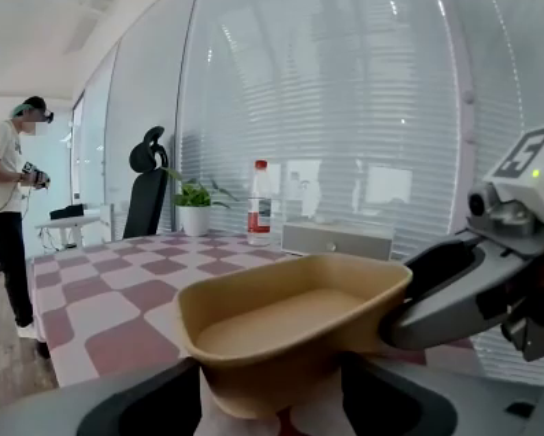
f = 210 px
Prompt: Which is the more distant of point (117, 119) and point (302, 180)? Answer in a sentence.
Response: For point (117, 119) versus point (302, 180), the deeper object is point (117, 119).

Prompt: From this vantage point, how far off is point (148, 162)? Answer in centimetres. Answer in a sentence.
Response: Seen from the camera, point (148, 162) lies at a depth of 79.3 cm.

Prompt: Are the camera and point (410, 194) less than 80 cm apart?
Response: Yes

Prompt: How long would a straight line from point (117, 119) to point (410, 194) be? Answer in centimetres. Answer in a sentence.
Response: The distance separating point (117, 119) and point (410, 194) is roughly 186.3 cm.

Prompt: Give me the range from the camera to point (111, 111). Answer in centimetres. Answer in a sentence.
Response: From where the picture was taken, point (111, 111) is about 139.1 cm away.

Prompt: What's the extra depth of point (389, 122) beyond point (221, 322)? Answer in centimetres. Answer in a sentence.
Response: The offset in depth of point (389, 122) relative to point (221, 322) is 36.1 cm.

